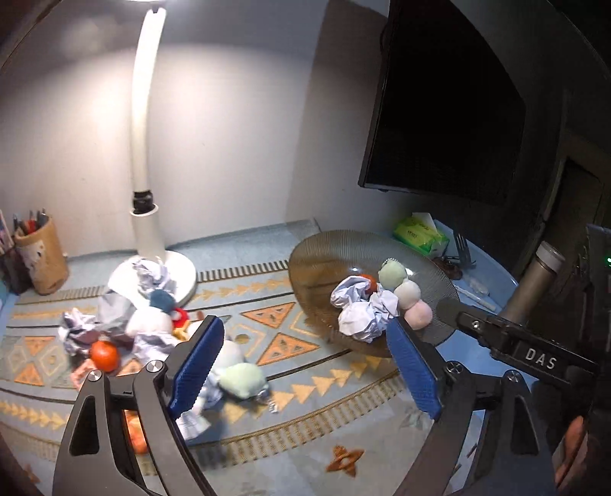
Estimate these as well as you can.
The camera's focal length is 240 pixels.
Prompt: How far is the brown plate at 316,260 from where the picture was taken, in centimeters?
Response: roughly 41.1 cm

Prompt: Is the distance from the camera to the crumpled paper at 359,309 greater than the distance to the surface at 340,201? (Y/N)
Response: N

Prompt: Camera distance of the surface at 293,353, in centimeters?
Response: roughly 28.1 cm

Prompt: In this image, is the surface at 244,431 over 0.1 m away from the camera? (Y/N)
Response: Y

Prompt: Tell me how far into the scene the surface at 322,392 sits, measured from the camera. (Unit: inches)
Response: roughly 9.4 in

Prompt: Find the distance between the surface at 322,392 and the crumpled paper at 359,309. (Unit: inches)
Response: roughly 4.5 in

